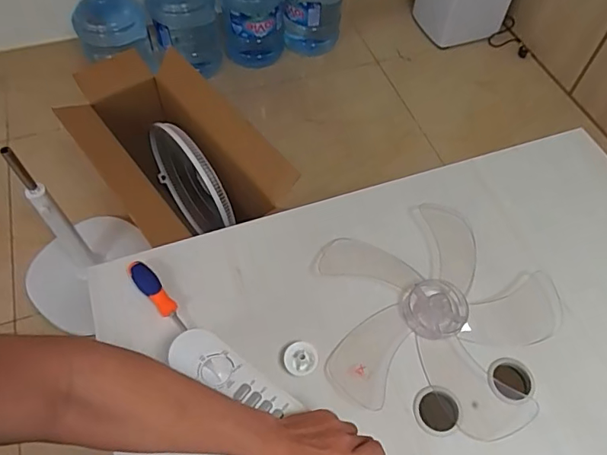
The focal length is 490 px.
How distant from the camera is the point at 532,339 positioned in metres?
0.75

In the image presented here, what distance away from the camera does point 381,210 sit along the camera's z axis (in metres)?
0.87

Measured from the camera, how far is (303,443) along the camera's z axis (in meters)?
0.53

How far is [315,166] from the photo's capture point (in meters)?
2.05

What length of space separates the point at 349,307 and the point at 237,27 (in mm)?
1583

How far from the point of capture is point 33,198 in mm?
1223

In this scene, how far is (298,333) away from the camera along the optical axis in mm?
739

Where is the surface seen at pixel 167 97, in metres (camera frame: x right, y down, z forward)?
(-0.385, -0.370, 1.399)

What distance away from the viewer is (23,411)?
1.125ft

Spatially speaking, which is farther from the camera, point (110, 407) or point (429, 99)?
point (429, 99)

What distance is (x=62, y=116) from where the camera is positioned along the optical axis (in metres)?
1.31

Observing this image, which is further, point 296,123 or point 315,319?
point 296,123

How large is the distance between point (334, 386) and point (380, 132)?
1.51 meters

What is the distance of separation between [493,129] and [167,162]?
132.3 cm

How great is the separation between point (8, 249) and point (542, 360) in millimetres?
1722

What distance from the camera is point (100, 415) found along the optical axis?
15.63 inches

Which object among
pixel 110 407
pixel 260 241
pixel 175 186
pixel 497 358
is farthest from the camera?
pixel 175 186

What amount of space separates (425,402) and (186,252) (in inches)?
17.25

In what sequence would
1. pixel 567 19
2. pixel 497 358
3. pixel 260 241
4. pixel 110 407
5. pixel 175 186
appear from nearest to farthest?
1. pixel 110 407
2. pixel 497 358
3. pixel 260 241
4. pixel 175 186
5. pixel 567 19

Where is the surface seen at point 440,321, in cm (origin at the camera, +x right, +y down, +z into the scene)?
(21.1, 14.5, 75.0)

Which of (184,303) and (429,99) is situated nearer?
(184,303)

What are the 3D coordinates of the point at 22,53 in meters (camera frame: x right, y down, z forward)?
(-1.055, -0.654, 1.852)

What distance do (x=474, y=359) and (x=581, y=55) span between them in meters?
1.75
